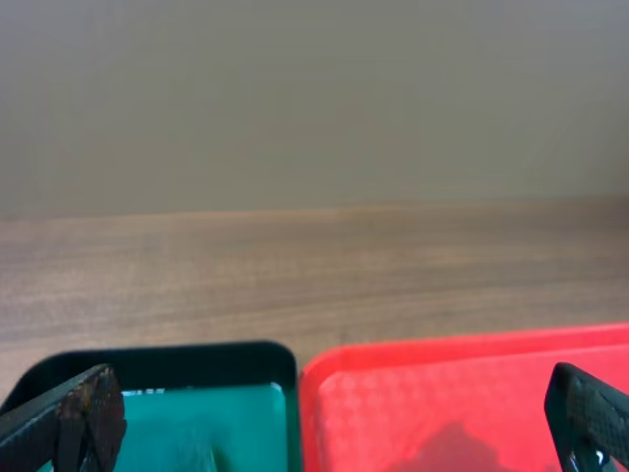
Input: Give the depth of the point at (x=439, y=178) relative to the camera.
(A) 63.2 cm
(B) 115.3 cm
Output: A
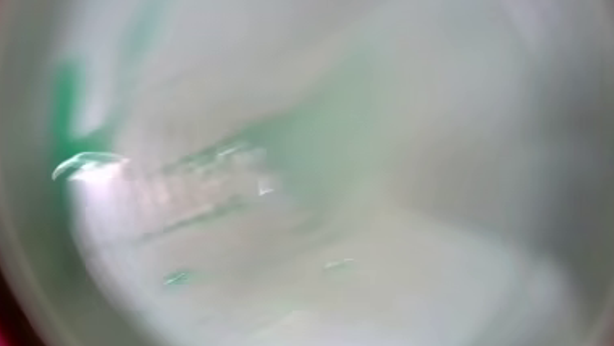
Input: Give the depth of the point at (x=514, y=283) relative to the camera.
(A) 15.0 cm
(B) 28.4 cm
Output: A
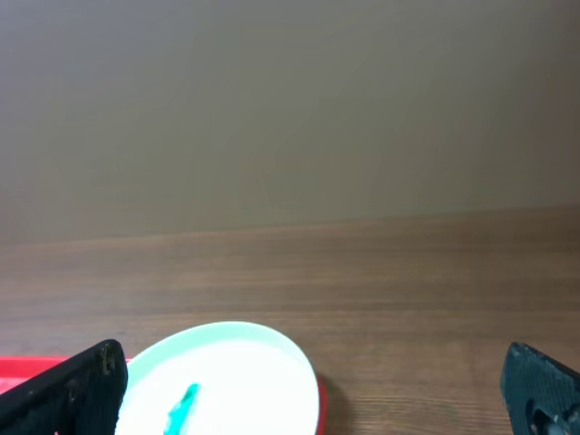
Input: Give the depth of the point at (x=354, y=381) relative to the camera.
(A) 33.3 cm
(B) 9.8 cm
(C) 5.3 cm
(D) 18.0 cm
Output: A
